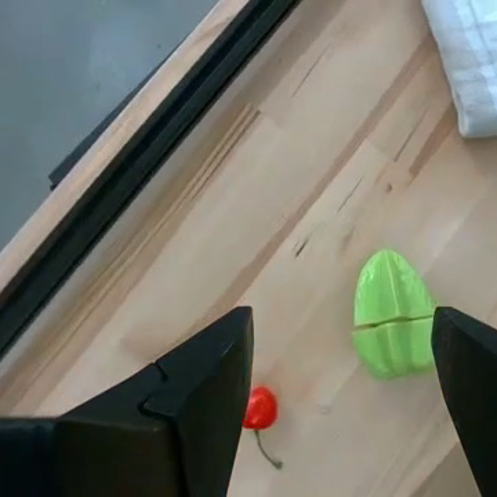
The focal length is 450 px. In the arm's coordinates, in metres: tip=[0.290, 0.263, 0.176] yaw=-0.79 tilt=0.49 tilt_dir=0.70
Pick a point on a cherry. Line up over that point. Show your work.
Cherry: at (260, 406)
Spot straight below the gripper: (316, 321)
Error right in the image ≈ -0.036 m
Error up in the image ≈ -0.053 m
Image right, in the arm's axes = (cos(yaw), sin(yaw)) = (cos(-0.79), sin(-0.79)) = (0.704, -0.710)
Image up, in the arm's axes = (-sin(yaw), cos(yaw)) = (0.710, 0.704)
Move = error right × image right + error up × image up = -0.036 × (0.704, -0.710) + (-0.053) × (0.710, 0.704) = (-0.063, -0.012) m
Goal = tip + move = (0.290, 0.263) + (-0.063, -0.012) = (0.227, 0.251) m
Length of the move = √((-0.063)² + (-0.012)²) = 0.064 m
Lined up already (within 0.02 m)? 0.064 ≥ 0.02, so no
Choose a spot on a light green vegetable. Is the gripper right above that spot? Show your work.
Light green vegetable: at (392, 316)
Spot straight below the gripper: (316, 321)
Error right in the image ≈ 0.042 m
Error up in the image ≈ 0.003 m
Image right, in the arm's axes = (cos(yaw), sin(yaw)) = (cos(-0.79), sin(-0.79)) = (0.704, -0.710)
Image up, in the arm's axes = (-sin(yaw), cos(yaw)) = (0.710, 0.704)
Move = error right × image right + error up × image up = 0.042 × (0.704, -0.710) + 0.003 × (0.710, 0.704) = (0.032, -0.028) m
Goal = tip + move = (0.290, 0.263) + (0.032, -0.028) = (0.322, 0.235) m
Length of the move = √(0.032² + (-0.028)²) = 0.043 m
Lined up (within 0.02 m)? 0.043 ≥ 0.02, so no
